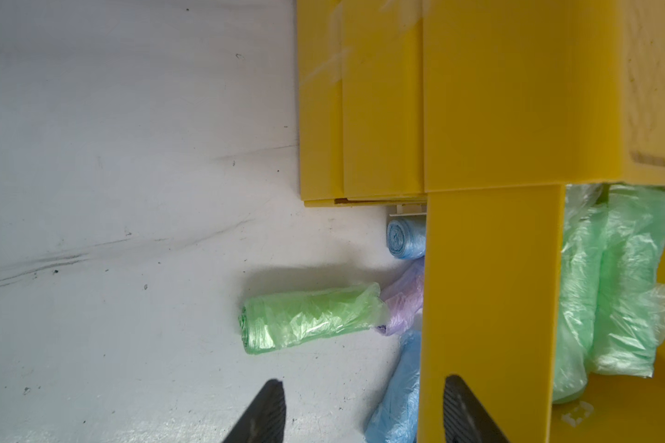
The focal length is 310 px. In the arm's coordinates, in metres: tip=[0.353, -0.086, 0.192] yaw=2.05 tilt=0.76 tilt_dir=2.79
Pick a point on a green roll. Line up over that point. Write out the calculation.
Green roll: pixel (282, 318)
Going straight down, the gripper lands at: (224, 286)
Offset right in the image ≈ 0.035 m
Offset up in the image ≈ -0.022 m
Image right, in the arm's axes = (cos(yaw), sin(yaw)) = (cos(2.05), sin(2.05)) = (-0.461, 0.887)
Image up, in the arm's axes = (-sin(yaw), cos(yaw)) = (-0.887, -0.461)
Move = offset right * image right + offset up * image up = 0.035 * (-0.461, 0.887) + (-0.022) * (-0.887, -0.461) = (0.003, 0.041) m
Goal = tip + move = (0.353, -0.086) + (0.003, 0.041) = (0.356, -0.045) m
Length of the move = sqrt(0.003^2 + 0.041^2) = 0.041 m
Lined up to begin with (within 0.02 m)? 0.041 >= 0.02, so no
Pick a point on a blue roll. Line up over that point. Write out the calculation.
Blue roll: pixel (405, 231)
Going straight down, the gripper lands at: (224, 286)
Offset right in the image ≈ 0.155 m
Offset up in the image ≈ 0.036 m
Image right, in the arm's axes = (cos(yaw), sin(yaw)) = (cos(2.05), sin(2.05)) = (-0.461, 0.887)
Image up, in the arm's axes = (-sin(yaw), cos(yaw)) = (-0.887, -0.461)
Move = offset right * image right + offset up * image up = 0.155 * (-0.461, 0.887) + 0.036 * (-0.887, -0.461) = (-0.103, 0.121) m
Goal = tip + move = (0.353, -0.086) + (-0.103, 0.121) = (0.250, 0.035) m
Length of the move = sqrt((-0.103)^2 + 0.121^2) = 0.159 m
Lined up to begin with (within 0.02 m)? 0.159 >= 0.02, so no
